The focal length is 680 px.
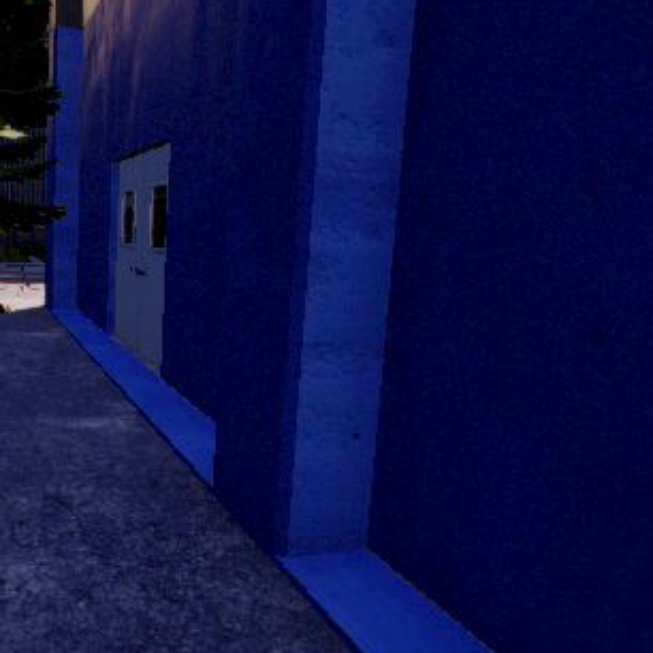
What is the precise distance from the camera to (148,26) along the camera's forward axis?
7.55 meters

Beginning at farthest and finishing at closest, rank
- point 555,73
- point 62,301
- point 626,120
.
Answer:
1. point 62,301
2. point 555,73
3. point 626,120

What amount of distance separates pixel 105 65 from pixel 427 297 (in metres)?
8.42

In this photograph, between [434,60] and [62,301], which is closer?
[434,60]

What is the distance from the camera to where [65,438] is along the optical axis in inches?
194

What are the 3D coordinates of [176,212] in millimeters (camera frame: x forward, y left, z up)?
(6580, 1506, 1128)

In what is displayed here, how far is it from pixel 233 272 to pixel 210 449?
5.33 ft

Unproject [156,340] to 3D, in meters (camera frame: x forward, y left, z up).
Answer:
(7.60, 1.97, -0.16)

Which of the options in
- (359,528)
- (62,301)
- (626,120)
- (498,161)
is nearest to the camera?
(626,120)

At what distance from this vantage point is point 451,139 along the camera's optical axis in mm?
3076

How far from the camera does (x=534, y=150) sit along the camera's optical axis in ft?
8.82

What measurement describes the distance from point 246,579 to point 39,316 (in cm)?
932

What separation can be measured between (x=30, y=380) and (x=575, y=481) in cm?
562

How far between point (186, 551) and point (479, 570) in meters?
1.40

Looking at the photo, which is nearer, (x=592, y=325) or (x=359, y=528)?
(x=592, y=325)

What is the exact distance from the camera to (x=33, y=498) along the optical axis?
379 cm

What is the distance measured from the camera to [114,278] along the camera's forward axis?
9.57m

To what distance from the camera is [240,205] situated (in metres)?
3.82

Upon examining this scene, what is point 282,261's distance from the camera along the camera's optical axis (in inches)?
132

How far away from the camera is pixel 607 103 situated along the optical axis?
2431mm

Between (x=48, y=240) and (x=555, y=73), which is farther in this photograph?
(x=48, y=240)

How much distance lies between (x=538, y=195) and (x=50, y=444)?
12.2 feet

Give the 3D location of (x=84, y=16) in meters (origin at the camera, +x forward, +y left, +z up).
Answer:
(11.47, 4.29, 5.49)
